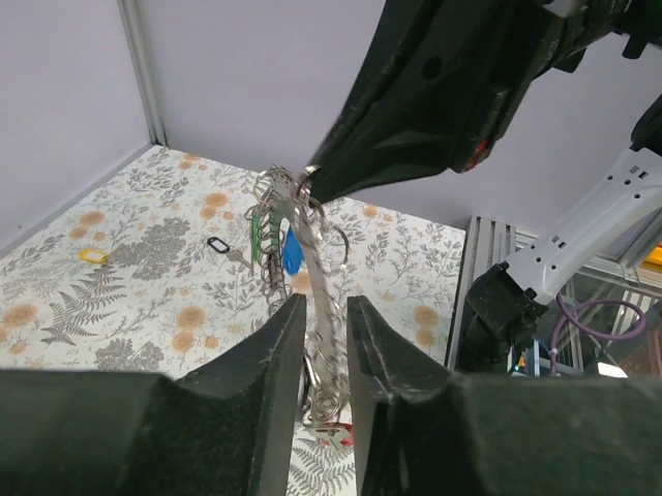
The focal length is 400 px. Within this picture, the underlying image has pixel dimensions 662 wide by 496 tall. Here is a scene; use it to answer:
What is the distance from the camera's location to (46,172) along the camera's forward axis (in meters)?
0.706

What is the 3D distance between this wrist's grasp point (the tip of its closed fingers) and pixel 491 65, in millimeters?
122

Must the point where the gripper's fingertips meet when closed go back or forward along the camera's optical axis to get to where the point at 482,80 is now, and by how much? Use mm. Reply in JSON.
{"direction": "forward", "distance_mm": 23}

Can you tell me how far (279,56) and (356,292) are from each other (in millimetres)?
460

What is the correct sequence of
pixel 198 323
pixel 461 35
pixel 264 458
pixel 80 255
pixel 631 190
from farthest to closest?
pixel 80 255 > pixel 198 323 > pixel 631 190 > pixel 461 35 > pixel 264 458

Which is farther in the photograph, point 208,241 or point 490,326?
point 208,241

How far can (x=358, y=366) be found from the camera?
8.7 cm

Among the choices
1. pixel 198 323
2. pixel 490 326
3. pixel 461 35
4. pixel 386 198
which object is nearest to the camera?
pixel 461 35

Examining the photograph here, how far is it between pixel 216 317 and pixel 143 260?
0.576 ft

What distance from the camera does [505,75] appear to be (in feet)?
0.575

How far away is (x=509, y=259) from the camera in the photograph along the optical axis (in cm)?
49.7

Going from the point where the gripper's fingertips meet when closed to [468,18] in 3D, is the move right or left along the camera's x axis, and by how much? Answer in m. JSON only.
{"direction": "right", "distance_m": 0.054}

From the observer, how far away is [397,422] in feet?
0.154

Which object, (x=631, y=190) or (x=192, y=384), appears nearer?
(x=192, y=384)

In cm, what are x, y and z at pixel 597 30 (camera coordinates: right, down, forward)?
(14.0, -11.8, 21.1)

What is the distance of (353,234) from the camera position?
2.466 feet

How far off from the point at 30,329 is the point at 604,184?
75.2 cm

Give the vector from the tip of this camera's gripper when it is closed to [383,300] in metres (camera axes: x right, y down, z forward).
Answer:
(0.083, 0.057, 0.497)

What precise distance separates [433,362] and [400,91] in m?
0.125

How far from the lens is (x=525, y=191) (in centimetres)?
76.0

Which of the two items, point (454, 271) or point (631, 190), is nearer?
point (631, 190)

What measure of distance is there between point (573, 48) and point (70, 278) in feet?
2.271

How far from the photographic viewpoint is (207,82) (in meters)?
0.822

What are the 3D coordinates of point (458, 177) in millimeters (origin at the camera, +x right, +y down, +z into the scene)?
(244, -149, 783)

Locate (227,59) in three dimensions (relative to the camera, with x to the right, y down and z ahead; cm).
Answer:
(-20.7, -37.8, 77.7)

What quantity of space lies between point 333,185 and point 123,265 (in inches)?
22.50

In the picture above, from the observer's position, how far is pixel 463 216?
0.838m
